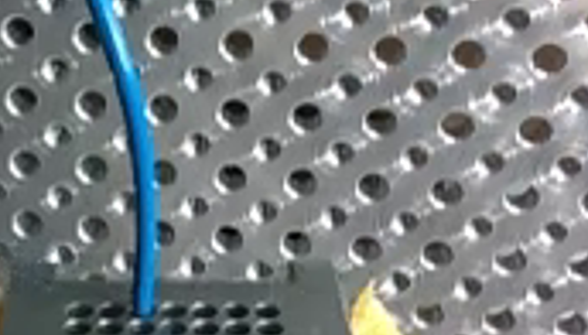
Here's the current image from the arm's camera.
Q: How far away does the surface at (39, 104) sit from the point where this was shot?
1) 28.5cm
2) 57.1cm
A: 1
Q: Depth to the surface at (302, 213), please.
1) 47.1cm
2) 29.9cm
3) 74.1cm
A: 2
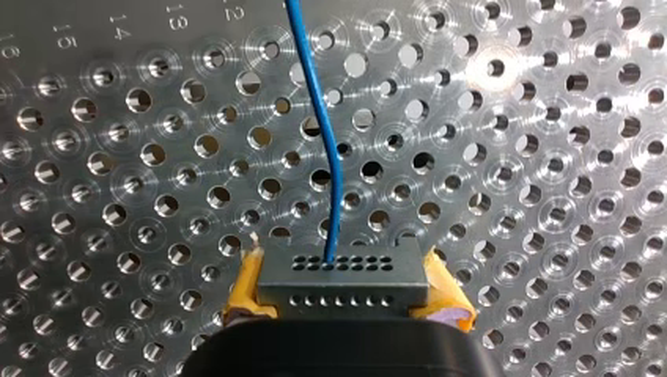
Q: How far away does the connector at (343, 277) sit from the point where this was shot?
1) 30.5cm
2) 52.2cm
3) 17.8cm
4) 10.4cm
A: 4
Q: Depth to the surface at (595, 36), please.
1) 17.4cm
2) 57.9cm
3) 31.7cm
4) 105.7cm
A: 1
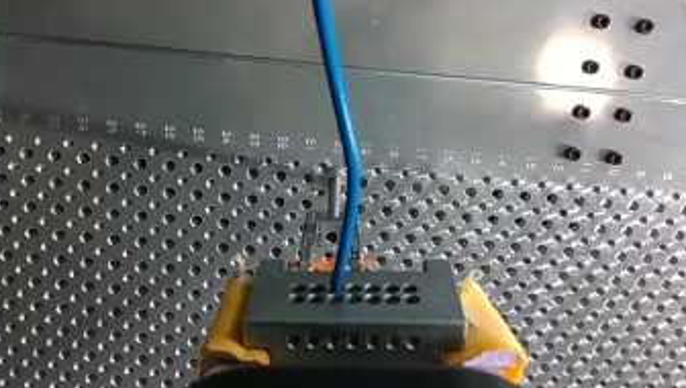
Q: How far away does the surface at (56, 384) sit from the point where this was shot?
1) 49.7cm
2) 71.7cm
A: 1
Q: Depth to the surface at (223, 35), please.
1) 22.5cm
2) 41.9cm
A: 2
